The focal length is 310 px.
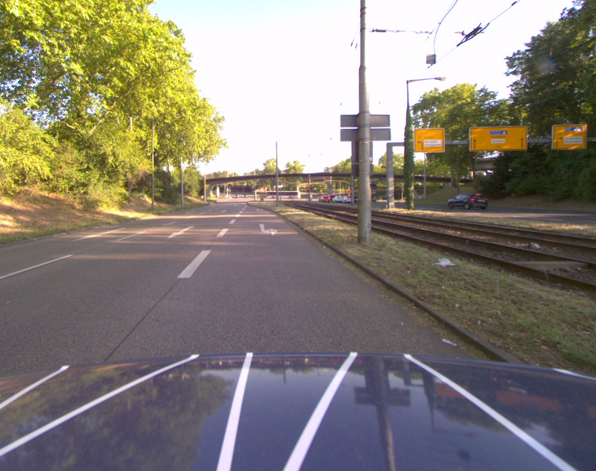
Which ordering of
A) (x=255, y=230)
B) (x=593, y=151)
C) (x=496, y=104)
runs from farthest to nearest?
(x=496, y=104) → (x=593, y=151) → (x=255, y=230)

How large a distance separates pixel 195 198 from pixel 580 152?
5714cm

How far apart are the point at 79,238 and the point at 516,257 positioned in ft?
51.7

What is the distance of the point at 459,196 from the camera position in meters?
48.6

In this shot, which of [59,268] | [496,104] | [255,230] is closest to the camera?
[59,268]

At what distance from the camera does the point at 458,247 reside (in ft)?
34.0

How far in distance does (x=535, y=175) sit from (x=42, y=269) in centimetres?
4759

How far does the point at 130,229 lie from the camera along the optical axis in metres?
15.9

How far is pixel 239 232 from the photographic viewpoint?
45.6 ft

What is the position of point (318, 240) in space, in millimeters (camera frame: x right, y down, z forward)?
(534, 134, 10292)

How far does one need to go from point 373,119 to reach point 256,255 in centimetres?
490

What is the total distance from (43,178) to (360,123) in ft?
50.6

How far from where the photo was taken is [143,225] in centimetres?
1830

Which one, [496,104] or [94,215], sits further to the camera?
[496,104]

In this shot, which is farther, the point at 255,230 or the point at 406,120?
the point at 406,120

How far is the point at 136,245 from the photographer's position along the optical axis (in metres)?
10.4

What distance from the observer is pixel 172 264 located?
7476mm

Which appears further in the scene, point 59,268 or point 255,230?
point 255,230

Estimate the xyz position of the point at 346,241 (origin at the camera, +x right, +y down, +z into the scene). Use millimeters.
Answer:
(1378, 154, 10056)

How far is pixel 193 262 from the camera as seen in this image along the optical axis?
25.4ft

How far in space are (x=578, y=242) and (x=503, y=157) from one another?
37510 millimetres

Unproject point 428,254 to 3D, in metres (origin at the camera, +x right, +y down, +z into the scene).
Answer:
(3.32, 0.44, 8.97)

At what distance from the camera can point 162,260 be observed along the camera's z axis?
7954 millimetres
